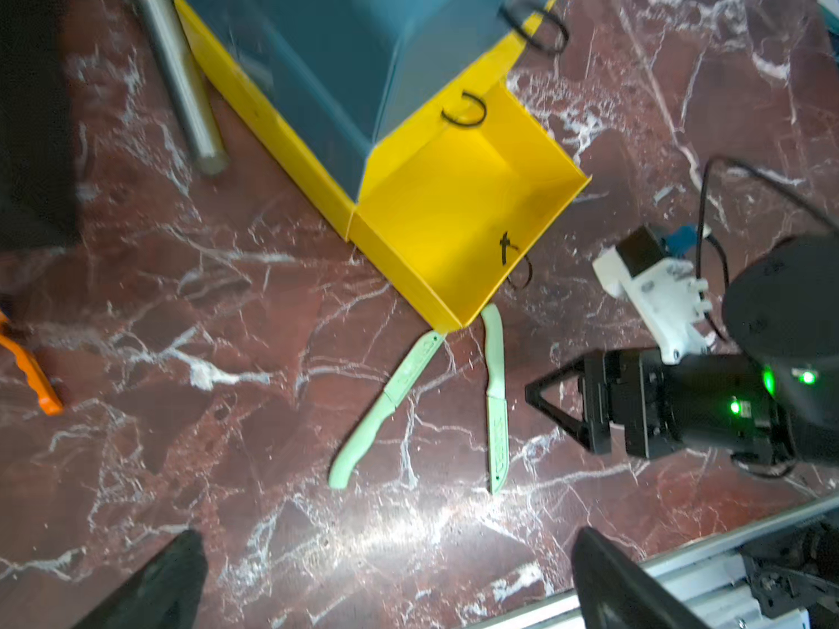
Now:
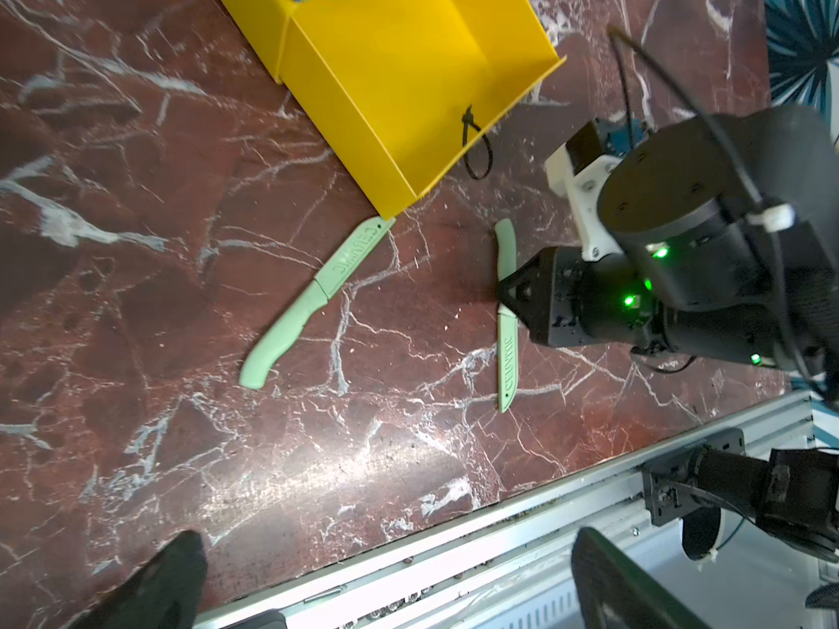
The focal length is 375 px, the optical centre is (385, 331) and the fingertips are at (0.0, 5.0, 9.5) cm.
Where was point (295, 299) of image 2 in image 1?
[369, 410]
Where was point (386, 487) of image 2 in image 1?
[457, 573]
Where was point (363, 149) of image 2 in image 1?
[414, 290]
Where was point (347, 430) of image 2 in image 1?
[419, 521]
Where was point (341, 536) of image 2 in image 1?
[420, 619]
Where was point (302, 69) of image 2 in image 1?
[364, 238]
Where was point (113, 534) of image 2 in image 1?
[240, 612]
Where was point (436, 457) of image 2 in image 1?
[504, 543]
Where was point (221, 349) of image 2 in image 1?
[314, 456]
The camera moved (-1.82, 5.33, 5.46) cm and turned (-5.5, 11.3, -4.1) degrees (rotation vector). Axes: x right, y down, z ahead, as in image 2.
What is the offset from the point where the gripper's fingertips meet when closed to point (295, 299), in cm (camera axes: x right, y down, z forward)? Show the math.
In image 1: (369, 410)
Lens distortion: small, but non-square pixels can throw off triangulation
Depth by eye ≈ 28.6 cm
Right of the camera = (x - centre x) × depth / focal length = (295 - 385) × 28.6 / 375 = -6.9 cm
Down from the camera = (y - centre y) × depth / focal length = (299 - 331) × 28.6 / 375 = -2.4 cm
From the fingertips = (right, down, depth) - fingertips = (-6.9, -2.4, 28.6) - (0.0, 5.0, 9.5) = (-6.9, -7.4, 19.1) cm
If I closed now, would that point be between the fingertips? no
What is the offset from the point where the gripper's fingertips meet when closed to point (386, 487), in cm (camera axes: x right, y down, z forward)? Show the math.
In image 1: (457, 573)
Lens distortion: small, but non-square pixels can throw off triangulation
Depth by eye ≈ 31.4 cm
Right of the camera ≈ 0.0 cm
Down from the camera ≈ 12.2 cm
From the fingertips = (right, down, depth) - fingertips = (0.0, 12.2, 31.4) - (0.0, 5.0, 9.5) = (0.0, 7.2, 21.9) cm
If I closed now, would that point be between the fingertips? no
